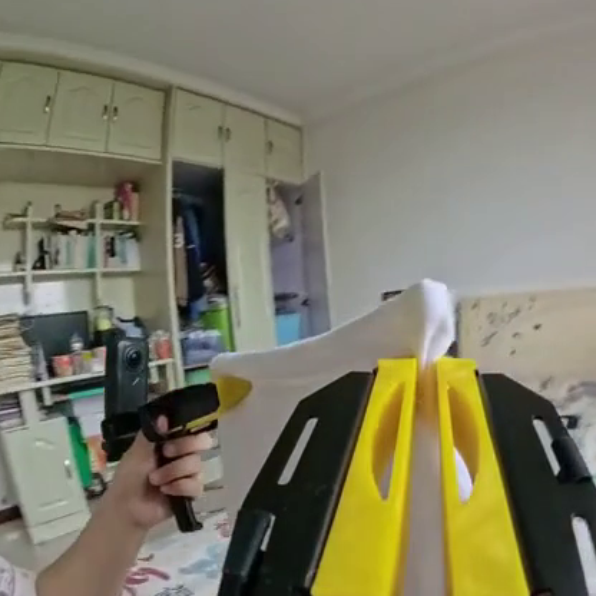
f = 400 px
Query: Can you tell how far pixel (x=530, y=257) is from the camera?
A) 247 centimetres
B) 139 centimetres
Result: A
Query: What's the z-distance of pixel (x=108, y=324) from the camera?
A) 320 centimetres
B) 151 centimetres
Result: A
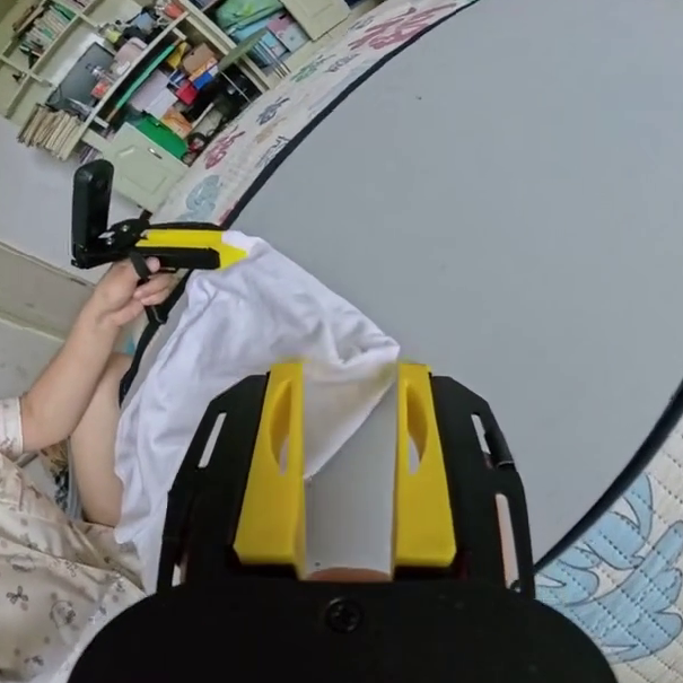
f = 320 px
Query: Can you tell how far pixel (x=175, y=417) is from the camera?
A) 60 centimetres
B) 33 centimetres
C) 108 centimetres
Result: B
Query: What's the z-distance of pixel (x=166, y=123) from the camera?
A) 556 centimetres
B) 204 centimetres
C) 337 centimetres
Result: B
